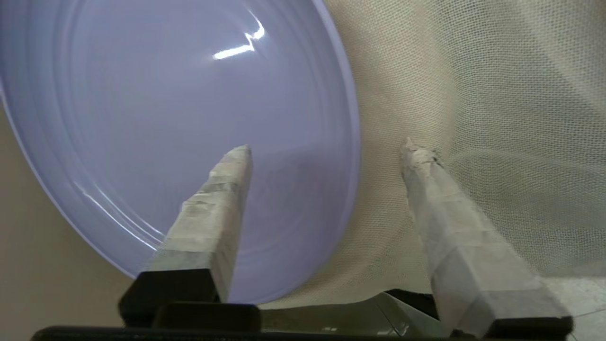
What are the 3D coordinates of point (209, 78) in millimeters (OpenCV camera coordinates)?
(-44, -43, 140)

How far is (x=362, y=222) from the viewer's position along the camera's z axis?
13.7cm

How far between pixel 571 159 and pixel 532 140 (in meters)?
0.012

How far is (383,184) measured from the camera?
12.7cm

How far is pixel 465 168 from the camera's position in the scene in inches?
4.92

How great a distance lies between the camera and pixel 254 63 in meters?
0.127

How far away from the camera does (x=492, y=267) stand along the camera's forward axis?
2.71 inches

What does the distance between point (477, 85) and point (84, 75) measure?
19.6 cm

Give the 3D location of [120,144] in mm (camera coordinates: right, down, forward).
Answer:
(-109, -16, 180)

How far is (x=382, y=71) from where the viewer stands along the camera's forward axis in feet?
0.352

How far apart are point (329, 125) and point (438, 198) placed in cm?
5.0

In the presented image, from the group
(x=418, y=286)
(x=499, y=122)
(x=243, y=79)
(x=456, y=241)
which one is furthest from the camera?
(x=418, y=286)

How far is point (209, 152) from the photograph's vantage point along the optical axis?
0.514 ft

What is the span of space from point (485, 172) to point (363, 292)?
0.087 meters

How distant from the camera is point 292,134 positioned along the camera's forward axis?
0.131m

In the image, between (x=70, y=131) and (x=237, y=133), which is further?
(x=70, y=131)

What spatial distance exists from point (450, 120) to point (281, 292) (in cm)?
11.1

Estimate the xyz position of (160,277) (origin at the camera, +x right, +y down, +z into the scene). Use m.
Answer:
(-0.033, 0.024, 0.070)

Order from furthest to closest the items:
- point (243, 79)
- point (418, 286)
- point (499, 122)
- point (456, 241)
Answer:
point (418, 286), point (243, 79), point (499, 122), point (456, 241)

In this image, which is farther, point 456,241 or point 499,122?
point 499,122

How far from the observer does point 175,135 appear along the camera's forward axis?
16.1 cm

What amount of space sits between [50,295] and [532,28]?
0.286 meters
